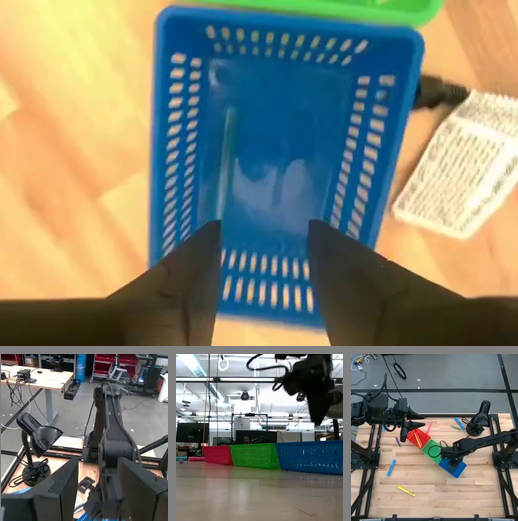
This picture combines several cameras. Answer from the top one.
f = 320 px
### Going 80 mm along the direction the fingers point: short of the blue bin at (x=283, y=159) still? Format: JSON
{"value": true}

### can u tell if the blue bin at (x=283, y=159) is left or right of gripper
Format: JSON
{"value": "right"}

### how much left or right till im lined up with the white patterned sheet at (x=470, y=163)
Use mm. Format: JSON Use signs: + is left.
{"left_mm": -132}

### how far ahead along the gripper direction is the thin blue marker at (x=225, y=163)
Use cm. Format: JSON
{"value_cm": 10.3}

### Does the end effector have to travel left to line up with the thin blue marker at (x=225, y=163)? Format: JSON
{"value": true}

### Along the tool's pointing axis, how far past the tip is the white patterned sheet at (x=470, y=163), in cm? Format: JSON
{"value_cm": 8.8}

